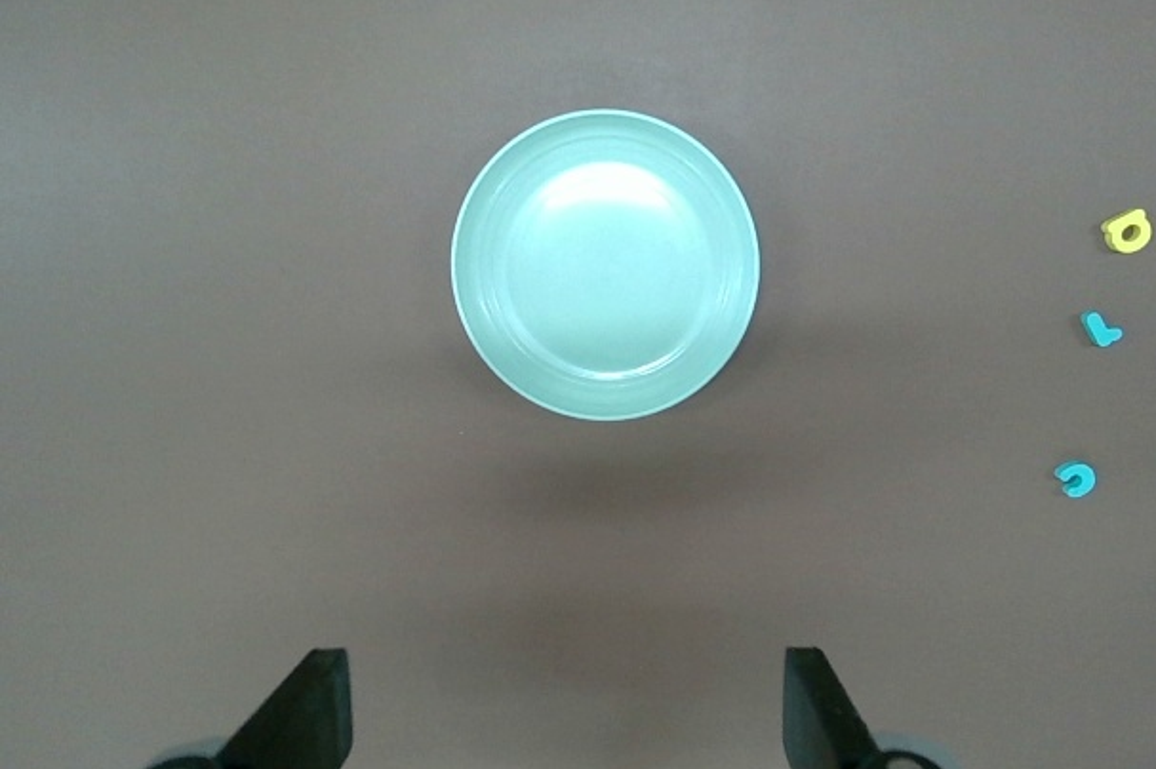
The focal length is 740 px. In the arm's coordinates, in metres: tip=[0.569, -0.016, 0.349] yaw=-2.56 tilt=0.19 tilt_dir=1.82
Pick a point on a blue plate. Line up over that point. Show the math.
Blue plate: at (606, 242)
Going straight down, the gripper lands at: (631, 341)
Error right in the picture ~ -0.015 m
Error up in the picture ~ 0.065 m
Picture right, in the arm's axes = (cos(yaw), sin(yaw)) = (cos(-2.56), sin(-2.56)) = (-0.836, -0.549)
Picture up, in the arm's axes = (-sin(yaw), cos(yaw)) = (0.549, -0.836)
Move = error right * picture right + error up * picture up = -0.015 * (-0.836, -0.549) + 0.065 * (0.549, -0.836) = (0.048, -0.046) m
New position = tip + move = (0.569, -0.016) + (0.048, -0.046) = (0.617, -0.062) m
Distance to move = sqrt(0.048**2 + (-0.046)**2) = 0.066 m
Lined up before the move (within 0.02 m)? 0.066 >= 0.02, so no
